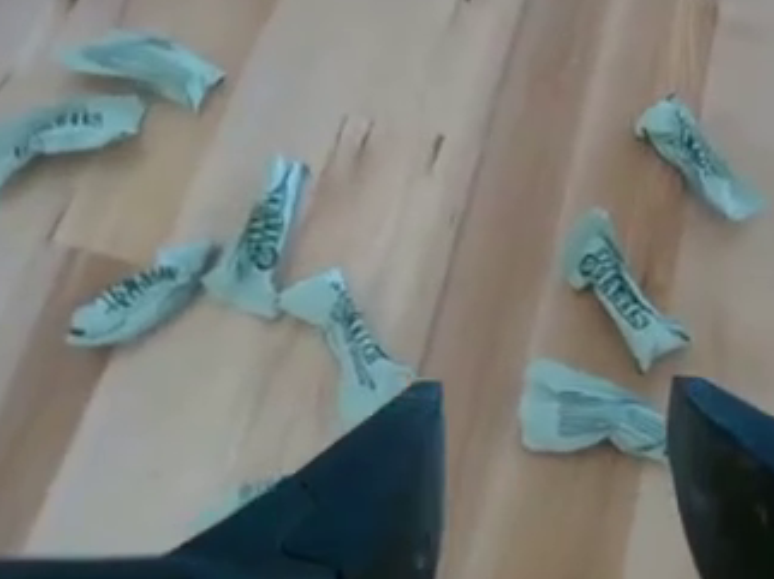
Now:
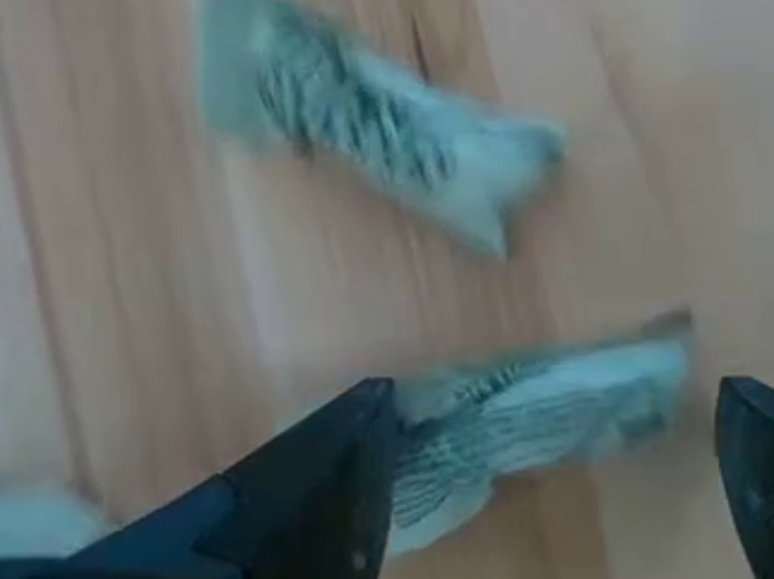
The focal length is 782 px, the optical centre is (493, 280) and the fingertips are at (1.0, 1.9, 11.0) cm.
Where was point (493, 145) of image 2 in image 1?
[661, 328]
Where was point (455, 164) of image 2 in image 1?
[646, 325]
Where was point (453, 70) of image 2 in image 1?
[654, 294]
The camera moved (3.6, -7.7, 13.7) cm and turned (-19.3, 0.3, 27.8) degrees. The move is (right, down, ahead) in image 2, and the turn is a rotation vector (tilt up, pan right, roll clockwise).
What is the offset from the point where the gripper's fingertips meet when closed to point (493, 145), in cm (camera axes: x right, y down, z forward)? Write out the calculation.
Same point in image 1: (661, 328)
Lens distortion: small
Without the rotation = (661, 328) rotated by (19.3, -0.3, -27.8) degrees = (603, -20)
Disparity in y = -20 - 145 = -165 px
Pixels from centre = -20 - 280 = -300 px
Depth = (focal length * move down - pixels from centre * move ahead) / disparity = (782 * (-7.7) - (-300) * 13.7) / (-165) = (-6021.4 - (-4110)) / (-165) = -1911.4 / (-165) = 11.6 cm
Right of the camera = (x - centre x) * depth / focal length = (493 - 493) * 11.6 / 782 = 0.0 cm
Down from the camera = (y - centre y) * depth / focal length = (145 - 280) * 11.6 / 782 = -2.0 cm
From the fingertips = (right, down, depth) - fingertips = (0.0, -2.0, 11.6) - (1.0, 1.9, 11.0) = (-1.0, -3.9, 0.6) cm
Would the fingertips close on that exact spot? no
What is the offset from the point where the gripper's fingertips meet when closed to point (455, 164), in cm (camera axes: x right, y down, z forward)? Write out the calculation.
Same point in image 1: (646, 325)
Lens distortion: small
Without the rotation = (646, 325) rotated by (19.3, -0.3, -27.8) degrees = (588, -15)
Disparity in y = -15 - 164 = -179 px
Pixels from centre = -15 - 280 = -295 px
Depth = (focal length * move down - pixels from centre * move ahead) / disparity = (782 * (-7.7) - (-295) * 13.7) / (-179) = (-6021.4 - (-4041.5)) / (-179) = -1979.9 / (-179) = 11.1 cm
Right of the camera = (x - centre x) * depth / focal length = (455 - 493) * 11.1 / 782 = -0.5 cm
Down from the camera = (y - centre y) * depth / focal length = (164 - 280) * 11.1 / 782 = -1.6 cm
From the fingertips = (right, down, depth) - fingertips = (-0.5, -1.6, 11.1) - (1.0, 1.9, 11.0) = (-1.5, -3.5, 0.1) cm
Would the fingertips close on that exact spot? no
